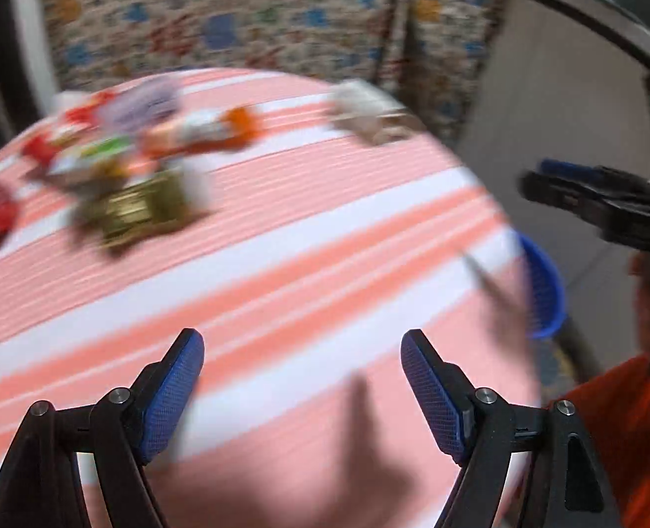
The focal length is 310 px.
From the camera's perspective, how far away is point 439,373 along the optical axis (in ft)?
0.28

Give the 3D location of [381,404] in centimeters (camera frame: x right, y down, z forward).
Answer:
(3.1, 7.4, 14.7)

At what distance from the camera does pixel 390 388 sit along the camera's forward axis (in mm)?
154

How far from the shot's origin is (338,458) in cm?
12.8

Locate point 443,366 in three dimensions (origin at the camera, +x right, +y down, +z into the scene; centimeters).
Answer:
(3.9, 3.3, 9.0)

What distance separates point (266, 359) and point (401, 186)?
188mm

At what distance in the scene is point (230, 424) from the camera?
5.02 inches

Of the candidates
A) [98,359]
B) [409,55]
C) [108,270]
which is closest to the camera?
[98,359]

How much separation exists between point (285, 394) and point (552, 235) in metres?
0.78

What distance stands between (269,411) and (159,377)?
7.1cm

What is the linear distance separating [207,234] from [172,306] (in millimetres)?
59

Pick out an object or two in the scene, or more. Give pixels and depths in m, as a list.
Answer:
- table (476, 312): 0.190 m
- pink-and-white striped cloth (303, 271): 0.188 m

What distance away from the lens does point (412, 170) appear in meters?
0.28

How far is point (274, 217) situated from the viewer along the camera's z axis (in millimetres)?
215

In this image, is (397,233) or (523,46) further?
(523,46)

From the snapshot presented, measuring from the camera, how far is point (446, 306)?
189 mm

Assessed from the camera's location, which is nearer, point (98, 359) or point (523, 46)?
point (98, 359)

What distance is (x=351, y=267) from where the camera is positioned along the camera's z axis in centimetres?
19.6
